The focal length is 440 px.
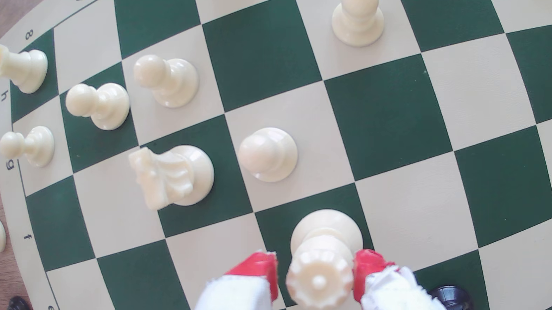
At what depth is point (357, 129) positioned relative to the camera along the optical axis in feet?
0.486

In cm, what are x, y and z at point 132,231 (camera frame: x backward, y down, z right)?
(-16.1, 2.9, -5.8)

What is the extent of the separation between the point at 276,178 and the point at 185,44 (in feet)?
0.209

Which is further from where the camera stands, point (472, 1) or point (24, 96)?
point (24, 96)

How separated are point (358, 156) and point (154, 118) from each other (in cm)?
7.8

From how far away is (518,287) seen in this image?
0.137 meters

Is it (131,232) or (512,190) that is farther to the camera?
(131,232)

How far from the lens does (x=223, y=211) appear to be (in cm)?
15.5

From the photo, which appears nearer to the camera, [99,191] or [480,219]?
[480,219]

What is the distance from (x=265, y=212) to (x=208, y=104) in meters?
0.045

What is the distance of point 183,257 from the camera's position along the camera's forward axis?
0.515 ft

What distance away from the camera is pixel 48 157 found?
6.58 inches

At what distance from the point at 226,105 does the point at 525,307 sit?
0.140 meters

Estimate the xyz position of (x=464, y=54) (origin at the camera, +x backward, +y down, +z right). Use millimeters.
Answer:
(-142, -38, 68)

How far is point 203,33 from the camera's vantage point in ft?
0.519

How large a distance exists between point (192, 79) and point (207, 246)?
0.062 meters

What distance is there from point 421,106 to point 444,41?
0.027 meters

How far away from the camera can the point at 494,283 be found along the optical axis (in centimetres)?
13.8

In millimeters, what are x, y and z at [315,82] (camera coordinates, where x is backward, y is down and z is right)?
(-151, -26, 14)

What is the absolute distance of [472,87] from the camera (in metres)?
0.142

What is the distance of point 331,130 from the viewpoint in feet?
0.490
